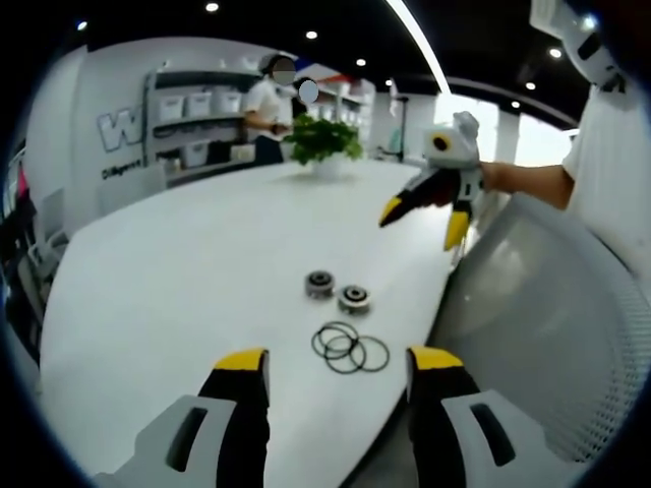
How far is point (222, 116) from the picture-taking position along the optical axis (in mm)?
1671

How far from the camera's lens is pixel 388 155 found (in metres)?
2.096

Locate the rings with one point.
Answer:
[348, 347]

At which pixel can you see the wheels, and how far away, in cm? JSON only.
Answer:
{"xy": [354, 299], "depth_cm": 25.8}

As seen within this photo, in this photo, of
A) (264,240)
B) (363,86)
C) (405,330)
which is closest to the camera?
(405,330)

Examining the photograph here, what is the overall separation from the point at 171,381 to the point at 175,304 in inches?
4.93

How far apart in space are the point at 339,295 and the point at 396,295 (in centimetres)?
8.8

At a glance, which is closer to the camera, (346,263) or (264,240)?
(346,263)

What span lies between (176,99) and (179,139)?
681mm

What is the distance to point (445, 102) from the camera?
3.606 meters

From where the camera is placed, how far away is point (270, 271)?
32.8 centimetres

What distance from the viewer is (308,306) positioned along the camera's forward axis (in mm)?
268

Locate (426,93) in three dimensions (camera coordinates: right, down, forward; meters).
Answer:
(2.217, -3.707, 3.734)

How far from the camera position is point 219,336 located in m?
0.211

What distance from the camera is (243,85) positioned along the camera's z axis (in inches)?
78.93

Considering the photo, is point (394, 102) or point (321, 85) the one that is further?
point (321, 85)

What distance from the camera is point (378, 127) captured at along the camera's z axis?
4415mm

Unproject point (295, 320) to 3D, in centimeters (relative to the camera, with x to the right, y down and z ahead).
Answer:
(-4.4, 8.4, 24.6)

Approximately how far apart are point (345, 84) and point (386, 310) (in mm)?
3981
